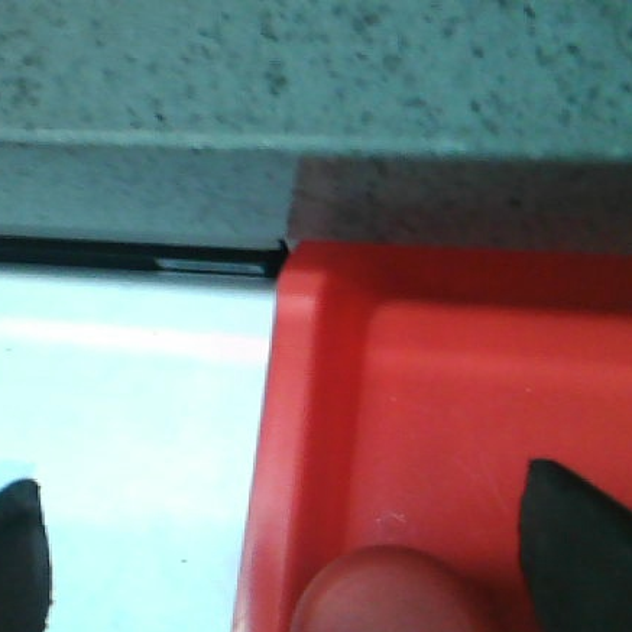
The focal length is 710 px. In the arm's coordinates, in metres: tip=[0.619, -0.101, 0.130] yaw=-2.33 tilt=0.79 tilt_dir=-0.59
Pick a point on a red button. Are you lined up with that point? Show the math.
Red button: pixel (396, 625)
Going straight down, the gripper lands at: (317, 546)
Error right in the image ≈ 0.014 m
Error up in the image ≈ -0.015 m
Image right, in the arm's axes = (cos(yaw), sin(yaw)) = (cos(-2.33), sin(-2.33)) = (-0.688, -0.725)
Image up, in the arm's axes = (-sin(yaw), cos(yaw)) = (0.725, -0.688)
Move = error right × image right + error up × image up = 0.014 × (-0.688, -0.725) + (-0.015) × (0.725, -0.688) = (-0.021, 0.000) m
Target = tip + move = (0.619, -0.101) + (-0.021, 0.000) = (0.598, -0.101) m
Distance to move = √((-0.021)² + 0.000²) = 0.021 m
Lined up (within 0.02 m)? 0.021 ≥ 0.02, so no
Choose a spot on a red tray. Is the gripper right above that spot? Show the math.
Red tray: pixel (498, 362)
Going straight down, the gripper lands at: (317, 546)
Error right in the image ≈ 0.048 m
Error up in the image ≈ 0.060 m
Image right, in the arm's axes = (cos(yaw), sin(yaw)) = (cos(-2.33), sin(-2.33)) = (-0.688, -0.725)
Image up, in the arm's axes = (-sin(yaw), cos(yaw)) = (0.725, -0.688)
Move = error right × image right + error up × image up = 0.048 × (-0.688, -0.725) + 0.060 × (0.725, -0.688) = (0.010, -0.076) m
Target = tip + move = (0.619, -0.101) + (0.010, -0.076) = (0.629, -0.177) m
Distance to move = √(0.010² + (-0.076)²) = 0.077 m
Lined up (within 0.02 m)? 0.077 ≥ 0.02, so no
